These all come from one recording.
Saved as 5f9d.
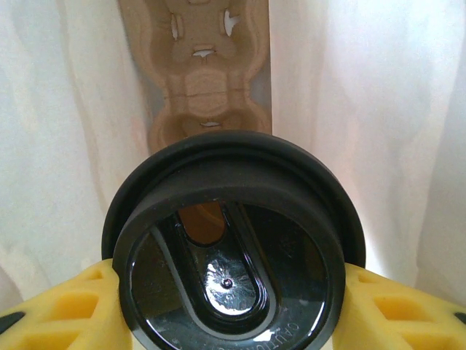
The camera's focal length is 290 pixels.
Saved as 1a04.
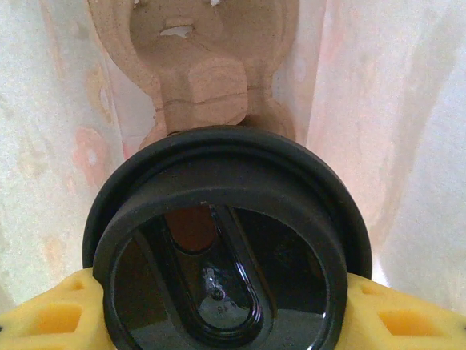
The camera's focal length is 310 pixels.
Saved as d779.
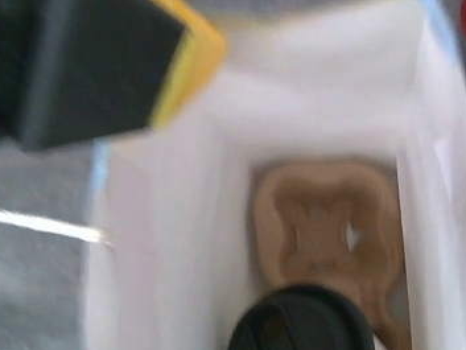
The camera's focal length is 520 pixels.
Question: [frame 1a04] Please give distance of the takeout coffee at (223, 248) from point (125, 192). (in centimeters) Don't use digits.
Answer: Three centimetres

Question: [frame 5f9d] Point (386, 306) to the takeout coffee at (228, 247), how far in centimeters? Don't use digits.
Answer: Four centimetres

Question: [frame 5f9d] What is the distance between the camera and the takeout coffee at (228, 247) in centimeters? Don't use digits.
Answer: Eight centimetres

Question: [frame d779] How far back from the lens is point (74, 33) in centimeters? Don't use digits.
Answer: Thirteen centimetres

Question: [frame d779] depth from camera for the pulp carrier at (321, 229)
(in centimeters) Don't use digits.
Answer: Forty centimetres

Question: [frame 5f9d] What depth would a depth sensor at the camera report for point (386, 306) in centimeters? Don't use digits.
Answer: Seven centimetres

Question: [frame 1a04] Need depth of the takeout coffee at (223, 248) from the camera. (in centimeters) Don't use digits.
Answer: Eight centimetres

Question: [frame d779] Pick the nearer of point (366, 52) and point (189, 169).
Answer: Point (366, 52)

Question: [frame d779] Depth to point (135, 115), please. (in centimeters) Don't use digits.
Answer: Sixteen centimetres

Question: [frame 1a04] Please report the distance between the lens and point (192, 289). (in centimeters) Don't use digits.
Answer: Nine centimetres

